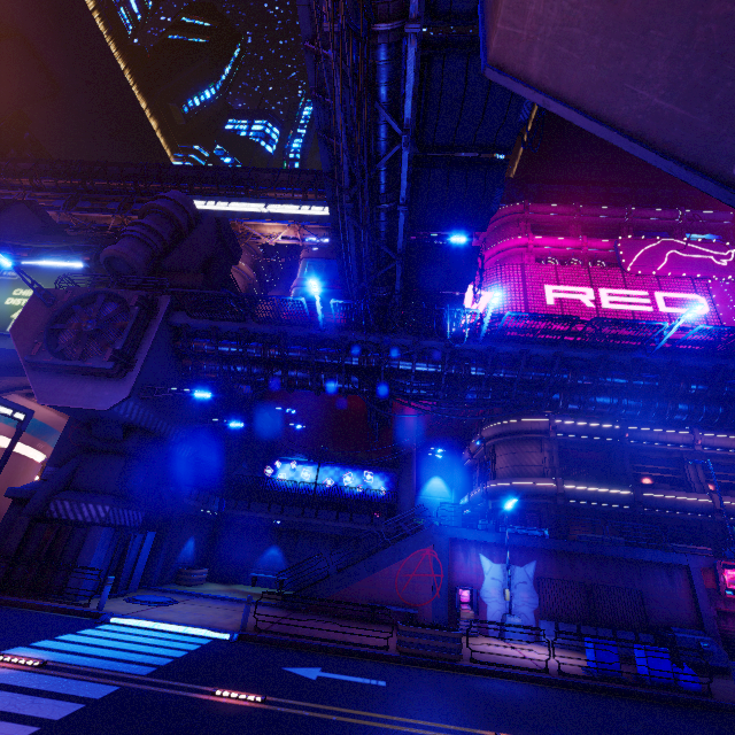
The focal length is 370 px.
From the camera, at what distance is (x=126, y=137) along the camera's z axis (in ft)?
250

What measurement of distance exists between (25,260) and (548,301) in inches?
1539

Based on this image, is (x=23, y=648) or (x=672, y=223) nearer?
(x=23, y=648)

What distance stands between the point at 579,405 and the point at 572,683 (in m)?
11.1

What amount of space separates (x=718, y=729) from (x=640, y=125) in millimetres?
14889

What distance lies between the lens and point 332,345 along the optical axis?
18.8 m

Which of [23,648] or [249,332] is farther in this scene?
[249,332]

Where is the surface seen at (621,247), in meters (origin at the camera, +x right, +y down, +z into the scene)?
(23.38, -11.03, 33.78)

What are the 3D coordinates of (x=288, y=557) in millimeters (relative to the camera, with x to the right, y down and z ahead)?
(-5382, 13002, 25141)

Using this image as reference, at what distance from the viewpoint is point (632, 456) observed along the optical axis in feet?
89.9

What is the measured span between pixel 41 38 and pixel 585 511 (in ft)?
326

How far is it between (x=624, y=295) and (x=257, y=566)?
36.0 metres

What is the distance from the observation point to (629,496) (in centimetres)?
2494

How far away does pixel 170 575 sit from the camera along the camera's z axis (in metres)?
21.1

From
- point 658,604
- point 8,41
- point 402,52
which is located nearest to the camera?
point 402,52

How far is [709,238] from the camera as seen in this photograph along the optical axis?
36625 mm

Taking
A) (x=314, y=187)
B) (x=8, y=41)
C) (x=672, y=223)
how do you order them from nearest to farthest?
(x=672, y=223) < (x=314, y=187) < (x=8, y=41)

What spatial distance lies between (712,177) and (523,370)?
13262 millimetres

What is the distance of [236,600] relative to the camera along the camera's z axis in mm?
18578

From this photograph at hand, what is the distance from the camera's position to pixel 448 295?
24984mm

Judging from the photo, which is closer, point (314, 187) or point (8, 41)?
point (314, 187)

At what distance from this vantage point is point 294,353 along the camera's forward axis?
1850 cm

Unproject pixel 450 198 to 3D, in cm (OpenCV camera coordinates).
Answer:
(413, -841, 1825)
